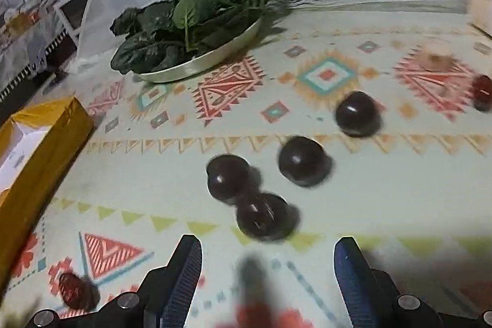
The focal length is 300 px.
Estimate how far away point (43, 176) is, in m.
0.237
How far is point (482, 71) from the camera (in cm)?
19.4
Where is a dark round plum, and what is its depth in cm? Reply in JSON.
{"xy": [357, 114], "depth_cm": 17.5}
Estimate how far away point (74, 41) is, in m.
1.361
